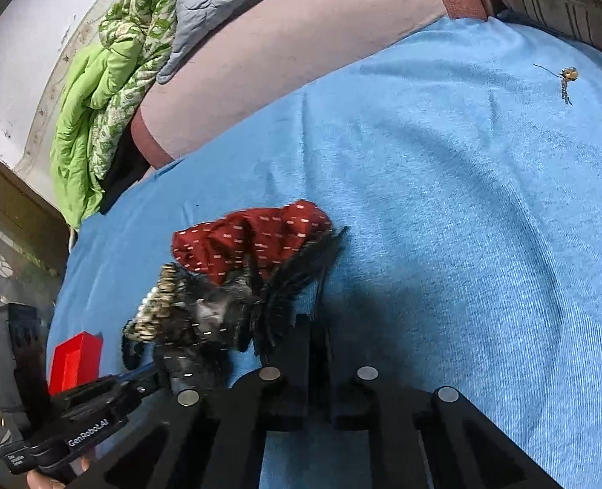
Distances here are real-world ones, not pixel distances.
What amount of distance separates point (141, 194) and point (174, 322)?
0.492 metres

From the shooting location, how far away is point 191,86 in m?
0.399

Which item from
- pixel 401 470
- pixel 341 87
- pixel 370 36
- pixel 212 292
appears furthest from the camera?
pixel 370 36

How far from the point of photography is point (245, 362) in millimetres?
150

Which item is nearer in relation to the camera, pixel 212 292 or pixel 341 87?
pixel 212 292

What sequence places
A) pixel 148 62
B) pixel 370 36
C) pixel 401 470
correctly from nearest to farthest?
pixel 401 470 < pixel 370 36 < pixel 148 62

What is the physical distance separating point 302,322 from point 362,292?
0.143 ft

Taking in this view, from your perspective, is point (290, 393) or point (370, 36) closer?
point (290, 393)

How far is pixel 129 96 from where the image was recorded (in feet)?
1.351

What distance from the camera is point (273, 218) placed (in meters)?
0.141

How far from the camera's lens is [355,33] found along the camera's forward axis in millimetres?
316

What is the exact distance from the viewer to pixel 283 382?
0.074 m

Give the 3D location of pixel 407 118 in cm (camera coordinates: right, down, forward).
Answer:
(8.8, -10.7, 18.9)

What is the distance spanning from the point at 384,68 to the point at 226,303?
0.317 meters

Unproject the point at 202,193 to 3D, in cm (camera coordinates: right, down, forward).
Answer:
(-12.6, -6.6, 31.5)

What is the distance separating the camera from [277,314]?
5.30 inches

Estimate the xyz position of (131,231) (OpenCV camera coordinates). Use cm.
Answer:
(-31.9, -2.8, 42.0)

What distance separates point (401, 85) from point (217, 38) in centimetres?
35.3

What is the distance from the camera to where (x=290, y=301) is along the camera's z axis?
0.475 feet

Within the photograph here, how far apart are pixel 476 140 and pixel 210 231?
181 mm

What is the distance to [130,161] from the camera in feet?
1.864

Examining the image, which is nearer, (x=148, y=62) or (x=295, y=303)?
(x=295, y=303)

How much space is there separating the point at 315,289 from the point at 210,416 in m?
0.099
